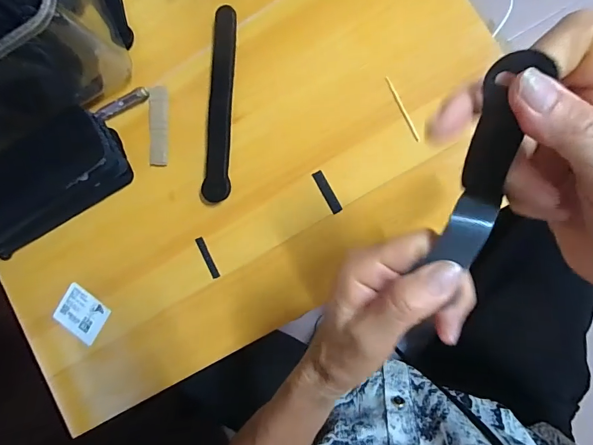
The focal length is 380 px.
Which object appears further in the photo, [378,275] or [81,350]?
[81,350]

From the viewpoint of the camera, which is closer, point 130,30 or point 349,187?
point 349,187

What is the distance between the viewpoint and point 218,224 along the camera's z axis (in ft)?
1.362

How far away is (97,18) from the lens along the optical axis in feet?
1.468

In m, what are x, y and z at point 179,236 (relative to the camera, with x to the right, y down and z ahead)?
(-0.128, 0.015, 0.422)

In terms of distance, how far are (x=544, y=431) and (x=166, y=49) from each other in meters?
0.548

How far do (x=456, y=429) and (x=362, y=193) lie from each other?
219 mm

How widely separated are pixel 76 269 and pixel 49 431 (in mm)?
254

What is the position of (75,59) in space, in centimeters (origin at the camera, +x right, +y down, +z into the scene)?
(-22.2, -16.4, 39.2)

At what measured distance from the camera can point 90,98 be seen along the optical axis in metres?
0.429

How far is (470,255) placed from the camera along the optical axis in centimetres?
18.0

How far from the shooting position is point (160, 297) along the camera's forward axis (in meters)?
0.428

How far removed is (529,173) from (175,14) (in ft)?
1.349

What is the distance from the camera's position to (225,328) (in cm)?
40.8

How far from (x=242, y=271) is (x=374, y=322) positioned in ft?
0.785

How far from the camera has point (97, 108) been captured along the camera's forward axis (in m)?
0.435

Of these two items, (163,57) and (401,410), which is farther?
(163,57)

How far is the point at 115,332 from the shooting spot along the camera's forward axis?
44.6 centimetres

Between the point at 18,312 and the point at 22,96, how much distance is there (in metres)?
0.261

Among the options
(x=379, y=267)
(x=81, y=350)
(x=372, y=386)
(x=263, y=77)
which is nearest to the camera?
(x=379, y=267)

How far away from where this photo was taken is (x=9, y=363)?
23.86 inches

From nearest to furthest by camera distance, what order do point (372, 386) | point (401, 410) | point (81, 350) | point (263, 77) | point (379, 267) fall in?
1. point (379, 267)
2. point (401, 410)
3. point (372, 386)
4. point (263, 77)
5. point (81, 350)

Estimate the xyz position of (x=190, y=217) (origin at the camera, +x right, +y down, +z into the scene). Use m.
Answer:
(-0.115, -0.005, 0.419)
